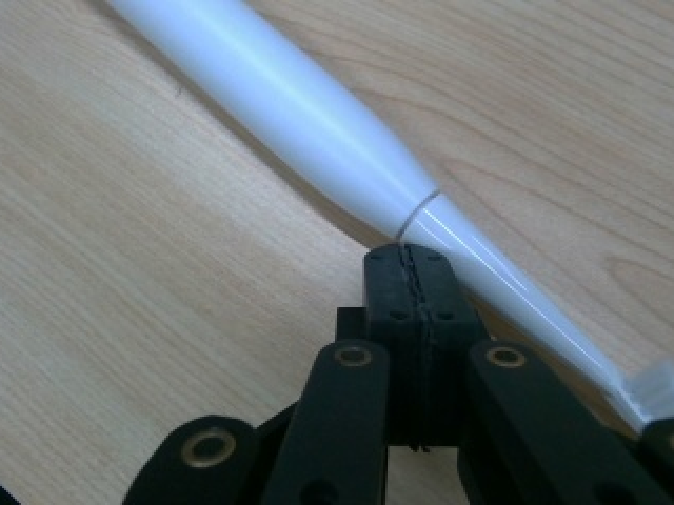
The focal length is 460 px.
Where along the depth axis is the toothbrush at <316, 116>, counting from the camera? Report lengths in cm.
11.4
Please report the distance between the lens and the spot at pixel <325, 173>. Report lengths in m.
0.103
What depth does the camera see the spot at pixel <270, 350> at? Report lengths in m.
0.120
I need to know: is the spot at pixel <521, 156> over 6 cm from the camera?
yes
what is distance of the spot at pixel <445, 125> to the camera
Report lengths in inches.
5.0
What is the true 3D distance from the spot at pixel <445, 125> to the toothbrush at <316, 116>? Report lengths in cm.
3.8
